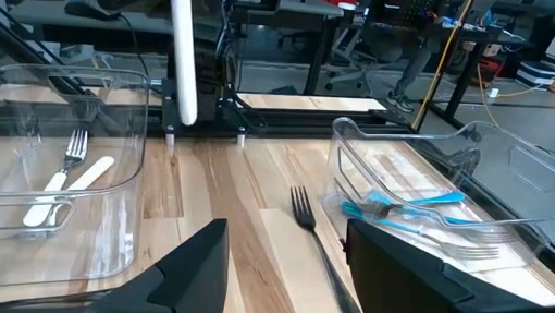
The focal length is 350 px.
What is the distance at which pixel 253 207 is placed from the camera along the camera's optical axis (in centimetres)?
42.3

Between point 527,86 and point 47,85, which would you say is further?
point 527,86

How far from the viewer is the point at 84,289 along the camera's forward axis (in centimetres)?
28.9

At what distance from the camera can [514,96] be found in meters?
4.04

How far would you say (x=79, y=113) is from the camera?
477mm

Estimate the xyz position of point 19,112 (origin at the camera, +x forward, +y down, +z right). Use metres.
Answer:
(0.447, -0.058, -0.341)

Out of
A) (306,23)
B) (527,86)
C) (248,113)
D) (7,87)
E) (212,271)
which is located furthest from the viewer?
(527,86)

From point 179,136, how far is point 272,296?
0.30 m

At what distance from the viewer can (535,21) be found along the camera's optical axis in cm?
416.3

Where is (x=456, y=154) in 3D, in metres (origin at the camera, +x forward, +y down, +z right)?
(0.574, -0.003, 0.284)

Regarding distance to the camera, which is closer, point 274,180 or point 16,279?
point 16,279

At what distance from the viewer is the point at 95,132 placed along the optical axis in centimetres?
49.4

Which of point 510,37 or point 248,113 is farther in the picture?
point 510,37

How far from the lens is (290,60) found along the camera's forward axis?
11.720 feet

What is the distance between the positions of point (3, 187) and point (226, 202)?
0.25 meters

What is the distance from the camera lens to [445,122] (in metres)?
3.14

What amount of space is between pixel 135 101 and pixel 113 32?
0.40 metres

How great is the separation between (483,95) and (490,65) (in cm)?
32.0

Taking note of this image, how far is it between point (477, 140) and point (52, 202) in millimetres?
557

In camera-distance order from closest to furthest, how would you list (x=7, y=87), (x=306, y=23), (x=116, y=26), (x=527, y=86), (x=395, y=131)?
(x=7, y=87) < (x=395, y=131) < (x=116, y=26) < (x=306, y=23) < (x=527, y=86)

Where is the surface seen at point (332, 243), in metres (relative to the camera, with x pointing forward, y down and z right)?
(0.394, 0.098, 0.061)

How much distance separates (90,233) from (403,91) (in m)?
3.45

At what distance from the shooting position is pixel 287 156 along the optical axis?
0.54 meters
